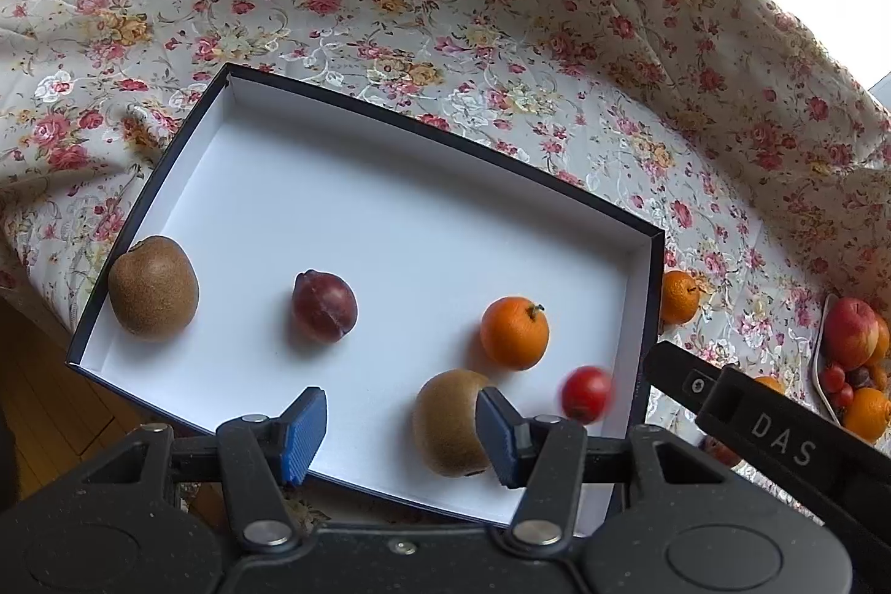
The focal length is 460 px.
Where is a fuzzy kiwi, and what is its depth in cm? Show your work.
Position in the image: (450, 422)
Opposite edges: (450, 477), (451, 370)
Apparent span = √((451 − 450)² + (477 − 370)²) = 107 px
True span ≈ 5.8 cm
Distance from the camera = focal length × true span / apparent span = 460 × 5.8 / 107 = 24.9 cm
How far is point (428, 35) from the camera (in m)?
0.370
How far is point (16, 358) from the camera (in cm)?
54.9
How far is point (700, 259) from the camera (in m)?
0.347
